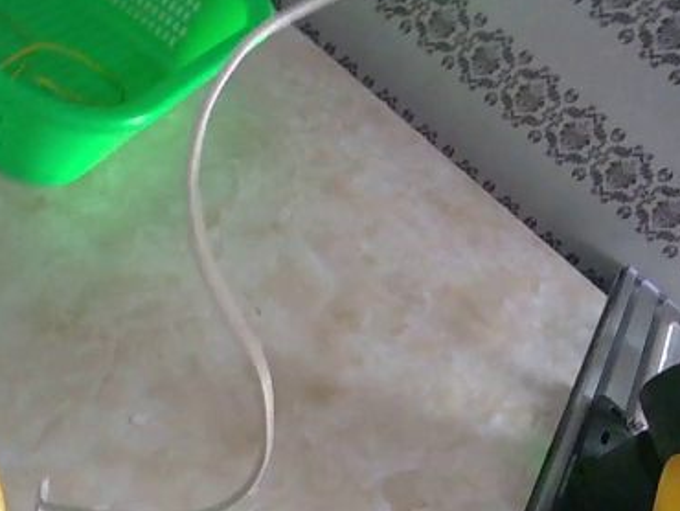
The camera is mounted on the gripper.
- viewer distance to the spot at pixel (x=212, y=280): 18.6 inches
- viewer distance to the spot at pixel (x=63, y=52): 20.8 inches
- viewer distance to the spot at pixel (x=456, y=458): 19.0 inches
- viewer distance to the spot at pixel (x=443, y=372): 20.8 inches
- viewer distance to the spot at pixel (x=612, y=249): 30.1 inches
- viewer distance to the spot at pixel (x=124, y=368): 15.8 inches
